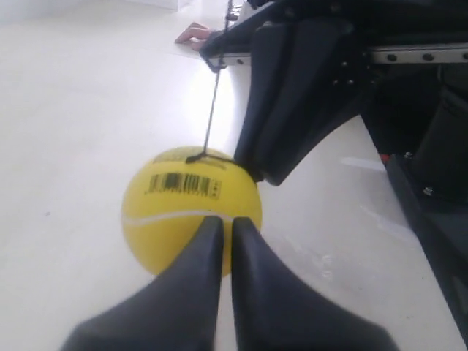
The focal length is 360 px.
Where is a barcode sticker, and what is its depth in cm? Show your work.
Pixel: (184, 183)
Opposite edges: (150, 181), (220, 188)
Size in the image = √((220 − 150)² + (188 − 181)²) = 70 px
Actual size ≈ 2.4 cm
Distance from the camera = focal length × actual size ÷ size in the image = 360 × 2.4 ÷ 70 = 12.3 cm
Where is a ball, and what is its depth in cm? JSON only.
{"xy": [172, 193], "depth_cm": 11.7}
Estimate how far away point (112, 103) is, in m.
0.507
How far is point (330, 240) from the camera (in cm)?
34.0
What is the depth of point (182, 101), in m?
0.546
